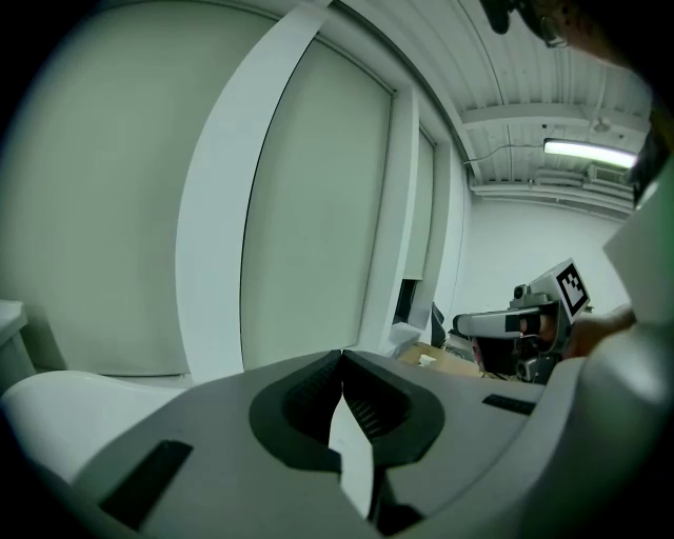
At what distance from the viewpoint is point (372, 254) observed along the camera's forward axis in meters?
1.117

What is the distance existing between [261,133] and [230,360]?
0.859 metres

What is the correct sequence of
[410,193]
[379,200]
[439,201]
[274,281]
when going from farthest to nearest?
[439,201] > [379,200] > [410,193] > [274,281]

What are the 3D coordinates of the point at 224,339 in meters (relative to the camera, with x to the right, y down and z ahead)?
(-0.415, 0.253, 0.485)

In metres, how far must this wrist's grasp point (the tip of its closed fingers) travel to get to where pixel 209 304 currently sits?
0.551

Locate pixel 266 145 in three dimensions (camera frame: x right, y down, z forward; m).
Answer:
(-0.322, -0.566, 0.575)

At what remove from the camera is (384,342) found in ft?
3.591

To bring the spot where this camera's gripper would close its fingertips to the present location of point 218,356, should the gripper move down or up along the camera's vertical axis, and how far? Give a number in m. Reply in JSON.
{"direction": "down", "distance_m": 0.270}

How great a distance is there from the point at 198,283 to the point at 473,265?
11.475ft

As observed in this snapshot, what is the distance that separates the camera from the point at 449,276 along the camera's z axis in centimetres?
181.4

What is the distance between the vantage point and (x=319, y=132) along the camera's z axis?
70.5 cm

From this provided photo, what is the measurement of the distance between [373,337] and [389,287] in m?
0.382

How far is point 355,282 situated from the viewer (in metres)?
1.065

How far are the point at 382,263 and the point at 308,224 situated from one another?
0.566 m

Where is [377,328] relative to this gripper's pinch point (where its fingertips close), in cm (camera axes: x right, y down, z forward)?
(26.8, 35.8, 95.6)

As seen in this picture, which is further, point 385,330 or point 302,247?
point 385,330

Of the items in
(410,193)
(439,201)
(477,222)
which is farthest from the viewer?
(477,222)

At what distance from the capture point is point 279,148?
2.006 feet

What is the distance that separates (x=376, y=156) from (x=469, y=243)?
255.9 centimetres

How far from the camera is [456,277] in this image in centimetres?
209.5

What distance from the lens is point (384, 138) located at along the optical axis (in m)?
1.008

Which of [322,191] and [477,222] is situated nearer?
[322,191]

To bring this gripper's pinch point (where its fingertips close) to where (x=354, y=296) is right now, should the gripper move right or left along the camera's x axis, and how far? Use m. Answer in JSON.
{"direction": "right", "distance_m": 0.103}

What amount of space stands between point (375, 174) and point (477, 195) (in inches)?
109.83

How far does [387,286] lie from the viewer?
1035 millimetres

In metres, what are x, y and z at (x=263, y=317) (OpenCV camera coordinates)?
(-0.363, 0.228, 0.719)

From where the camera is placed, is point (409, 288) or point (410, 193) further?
point (409, 288)
